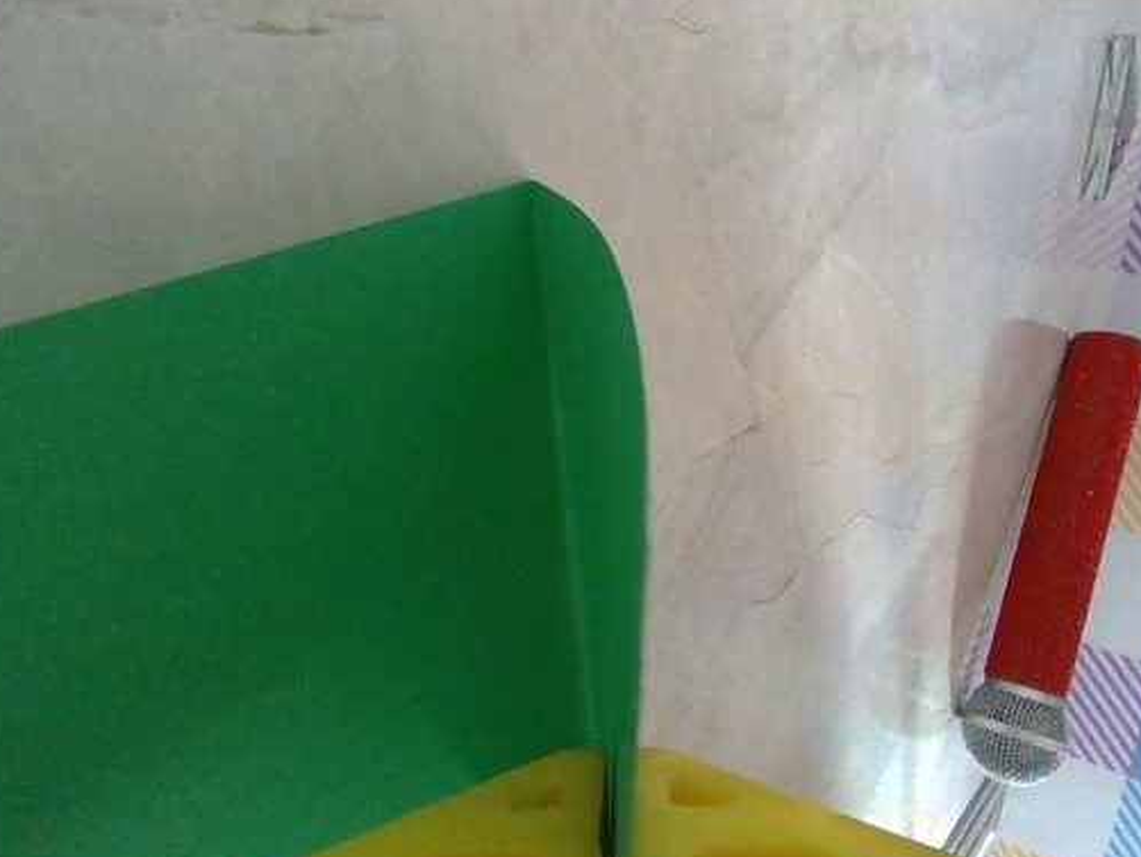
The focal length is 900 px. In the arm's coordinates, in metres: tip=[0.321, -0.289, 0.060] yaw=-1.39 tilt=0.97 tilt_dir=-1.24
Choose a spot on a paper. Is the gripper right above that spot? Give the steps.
Paper: pixel (235, 592)
Spot straight below the gripper: (373, 683)
Error right in the picture ≈ -0.016 m
Error up in the picture ≈ 0.019 m
Picture right, in the arm's axes = (cos(yaw), sin(yaw)) = (cos(-1.39), sin(-1.39)) = (0.180, -0.984)
Picture up, in the arm's axes = (-sin(yaw), cos(yaw)) = (0.984, 0.180)
Move = error right × picture right + error up × picture up = -0.016 × (0.180, -0.984) + 0.019 × (0.984, 0.180) = (0.016, 0.019) m
Target = tip + move = (0.321, -0.289) + (0.016, 0.019) = (0.337, -0.270) m
Length of the move = √(0.016² + 0.019²) = 0.025 m
Lined up (within 0.02 m)? 0.025 ≥ 0.02, so no
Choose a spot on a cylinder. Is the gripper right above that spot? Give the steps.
Cylinder: pixel (1064, 501)
Spot straight below the gripper: (373, 683)
Error right in the picture ≈ 0.408 m
Error up in the picture ≈ -0.103 m, ignoring height (the point only appears above the landing spot because of the viewpoint)
Picture right, in the arm's axes = (cos(yaw), sin(yaw)) = (cos(-1.39), sin(-1.39)) = (0.180, -0.984)
Picture up, in the arm's axes = (-sin(yaw), cos(yaw)) = (0.984, 0.180)
Move = error right × picture right + error up × picture up = 0.408 × (0.180, -0.984) + (-0.103) × (0.984, 0.180) = (-0.028, -0.420) m
Target = tip + move = (0.321, -0.289) + (-0.028, -0.420) = (0.293, -0.709) m
Length of the move = √((-0.028)² + (-0.420)²) = 0.421 m
Lined up (within 0.02 m)? 0.421 ≥ 0.02, so no
